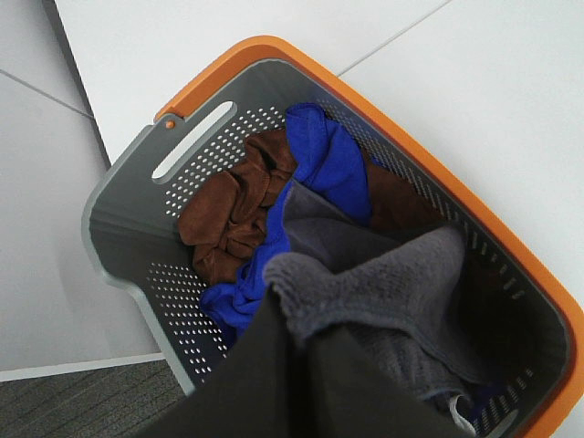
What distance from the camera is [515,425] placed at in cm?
28.0

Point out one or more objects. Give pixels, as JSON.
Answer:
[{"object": "dark towel", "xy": [383, 283]}]

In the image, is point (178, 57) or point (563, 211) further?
point (178, 57)

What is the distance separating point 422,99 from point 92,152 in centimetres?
48.3

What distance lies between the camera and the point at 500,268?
0.346 m

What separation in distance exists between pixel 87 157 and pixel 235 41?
27.8 cm

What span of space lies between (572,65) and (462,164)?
152 millimetres

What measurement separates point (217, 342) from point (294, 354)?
0.394 m

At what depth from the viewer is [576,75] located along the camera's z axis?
0.478 m

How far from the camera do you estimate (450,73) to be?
52.9 centimetres

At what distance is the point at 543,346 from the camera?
1.071ft

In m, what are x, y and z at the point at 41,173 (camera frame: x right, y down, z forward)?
(-0.308, -0.031, 0.564)

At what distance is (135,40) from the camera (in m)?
0.726

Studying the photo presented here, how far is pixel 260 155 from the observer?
0.507 m

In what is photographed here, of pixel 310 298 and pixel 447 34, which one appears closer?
pixel 310 298

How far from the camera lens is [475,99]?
51.1 cm

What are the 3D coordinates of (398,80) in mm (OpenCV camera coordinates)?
(132, -144, 550)

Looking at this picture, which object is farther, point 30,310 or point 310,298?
point 30,310
